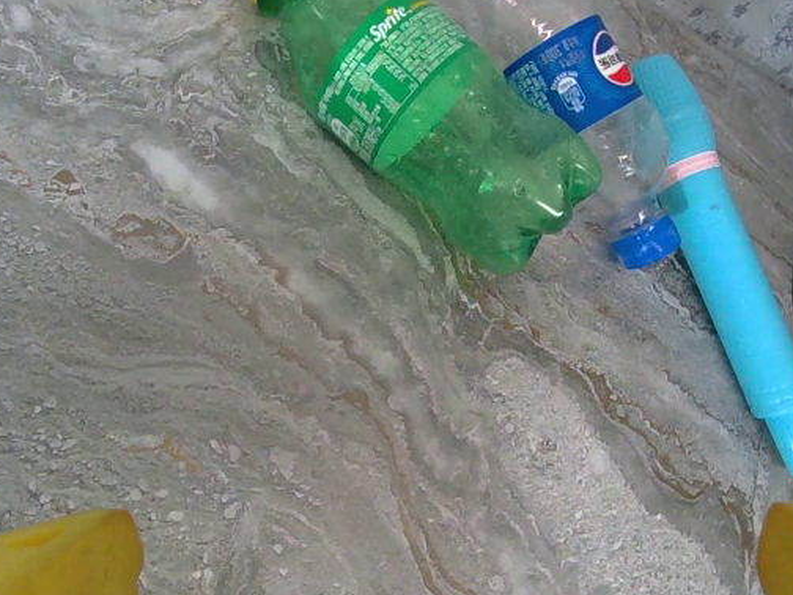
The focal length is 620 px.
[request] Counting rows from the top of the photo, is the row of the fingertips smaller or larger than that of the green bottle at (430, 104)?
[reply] larger
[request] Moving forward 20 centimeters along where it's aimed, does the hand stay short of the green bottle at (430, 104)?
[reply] no
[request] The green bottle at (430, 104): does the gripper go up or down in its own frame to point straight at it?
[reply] up
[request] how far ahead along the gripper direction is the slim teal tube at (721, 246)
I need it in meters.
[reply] roughly 0.236 meters
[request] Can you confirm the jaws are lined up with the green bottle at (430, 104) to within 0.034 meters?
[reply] no
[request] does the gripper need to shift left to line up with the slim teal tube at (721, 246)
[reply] no
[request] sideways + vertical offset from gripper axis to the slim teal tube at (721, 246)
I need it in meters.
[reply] right 0.144 meters and down 0.037 meters
